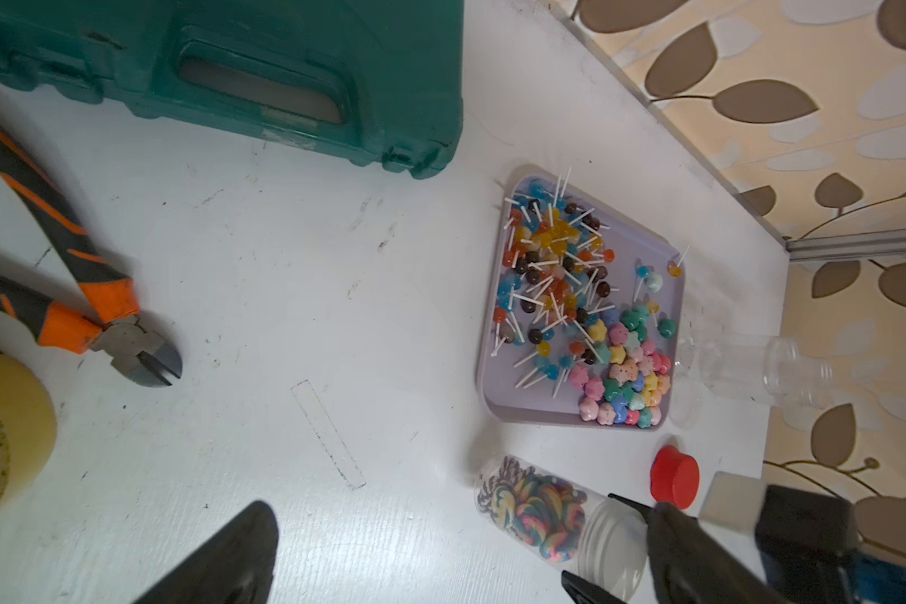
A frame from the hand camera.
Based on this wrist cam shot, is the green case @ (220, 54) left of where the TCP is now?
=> Yes.
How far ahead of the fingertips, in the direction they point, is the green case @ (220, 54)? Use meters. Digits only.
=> 0.177
